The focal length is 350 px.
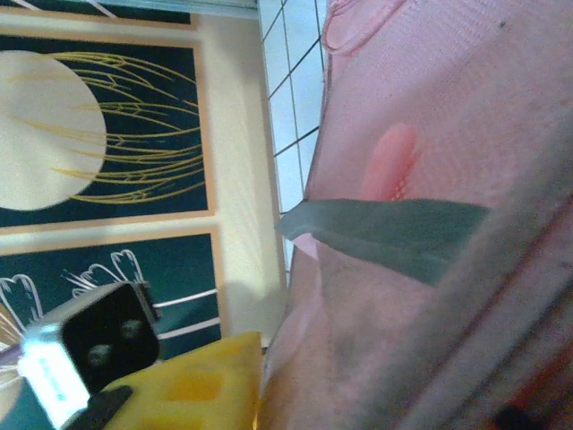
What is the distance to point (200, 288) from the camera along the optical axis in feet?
2.123

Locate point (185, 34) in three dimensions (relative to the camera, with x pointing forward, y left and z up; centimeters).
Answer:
(65.9, 18.9, 34.6)

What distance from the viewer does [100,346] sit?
0.478ft

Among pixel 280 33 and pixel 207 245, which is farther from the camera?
pixel 207 245

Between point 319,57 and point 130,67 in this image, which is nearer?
point 319,57

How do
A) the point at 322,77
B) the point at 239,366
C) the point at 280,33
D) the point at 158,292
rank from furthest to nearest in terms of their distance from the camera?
the point at 158,292 → the point at 280,33 → the point at 322,77 → the point at 239,366

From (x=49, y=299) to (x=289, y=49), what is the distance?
54.0 cm

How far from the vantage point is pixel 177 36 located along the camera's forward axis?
654mm

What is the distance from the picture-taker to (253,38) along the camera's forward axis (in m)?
0.694

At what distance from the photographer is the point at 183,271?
2.093 ft

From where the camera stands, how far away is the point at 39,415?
0.549 metres

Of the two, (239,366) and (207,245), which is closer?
(239,366)

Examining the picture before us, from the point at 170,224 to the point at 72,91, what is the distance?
274 millimetres

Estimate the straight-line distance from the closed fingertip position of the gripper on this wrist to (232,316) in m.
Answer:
0.599

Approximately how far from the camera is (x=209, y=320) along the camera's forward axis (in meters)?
0.649

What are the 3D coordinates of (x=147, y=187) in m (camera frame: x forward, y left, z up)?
(0.624, 0.246, 0.055)

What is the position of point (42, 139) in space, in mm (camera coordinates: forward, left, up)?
(572, 398, 130)

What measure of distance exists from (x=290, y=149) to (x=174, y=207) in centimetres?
24.5

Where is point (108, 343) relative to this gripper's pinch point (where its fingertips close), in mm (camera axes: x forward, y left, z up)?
(56, 78, -19)

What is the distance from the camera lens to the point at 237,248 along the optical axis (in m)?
0.671

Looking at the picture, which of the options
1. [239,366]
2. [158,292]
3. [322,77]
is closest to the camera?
[239,366]

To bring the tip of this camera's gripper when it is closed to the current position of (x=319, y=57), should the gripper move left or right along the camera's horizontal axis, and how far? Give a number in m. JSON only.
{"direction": "right", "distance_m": 0.038}

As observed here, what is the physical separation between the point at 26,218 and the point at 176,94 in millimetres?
324

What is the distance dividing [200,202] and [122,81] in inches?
9.88

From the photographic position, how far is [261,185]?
68.7cm

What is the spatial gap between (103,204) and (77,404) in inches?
20.63

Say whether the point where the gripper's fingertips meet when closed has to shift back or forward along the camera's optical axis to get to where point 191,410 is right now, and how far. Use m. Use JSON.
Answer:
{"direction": "back", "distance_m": 0.034}
